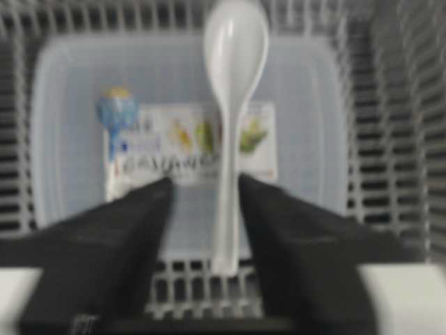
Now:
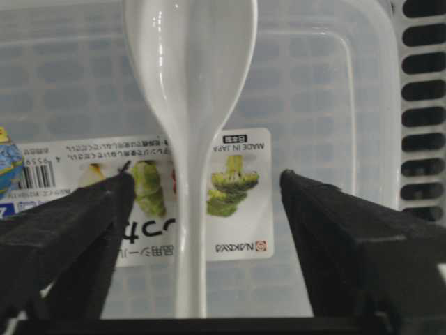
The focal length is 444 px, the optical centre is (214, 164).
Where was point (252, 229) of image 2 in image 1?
[265, 162]
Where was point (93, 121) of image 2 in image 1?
[176, 97]
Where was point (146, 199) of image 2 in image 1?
[203, 141]
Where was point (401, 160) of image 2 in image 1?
[360, 162]
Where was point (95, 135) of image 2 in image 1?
[177, 104]
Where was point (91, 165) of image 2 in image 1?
[173, 120]
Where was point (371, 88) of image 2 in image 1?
[329, 83]
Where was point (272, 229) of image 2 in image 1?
[277, 163]
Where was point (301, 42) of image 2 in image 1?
[290, 60]
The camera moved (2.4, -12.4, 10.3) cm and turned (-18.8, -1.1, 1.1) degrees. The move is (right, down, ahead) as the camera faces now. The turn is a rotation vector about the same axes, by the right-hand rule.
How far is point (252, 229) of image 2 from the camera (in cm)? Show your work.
Match in image 1: (265, 162)
Lens distortion: small
Corrected for the turn = (265, 162) rotated by (18.8, 1.1, -1.1) degrees = (275, 9)
Shift in y = 9 - 229 = -220 px
Pixels from centre = 9 - 164 = -155 px
Depth = (focal length * move down - pixels from centre * move ahead) / shift = (444 * (-12.4) - (-155) * 10.3) / (-220) = (-5505.6 - (-1596.5)) / (-220) = -3909.1 / (-220) = 17.8 cm
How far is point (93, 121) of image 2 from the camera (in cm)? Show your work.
Match in image 1: (176, 97)
Lens distortion: small
Corrected for the turn = (176, 97) rotated by (18.8, 1.1, -1.1) degrees = (178, -65)
Shift in y = -65 - 121 = -186 px
Pixels from centre = -65 - 164 = -229 px
Depth = (focal length * move down - pixels from centre * move ahead) / shift = (444 * (-12.4) - (-229) * 10.3) / (-186) = (-5505.6 - (-2358.7)) / (-186) = -3146.9 / (-186) = 16.9 cm
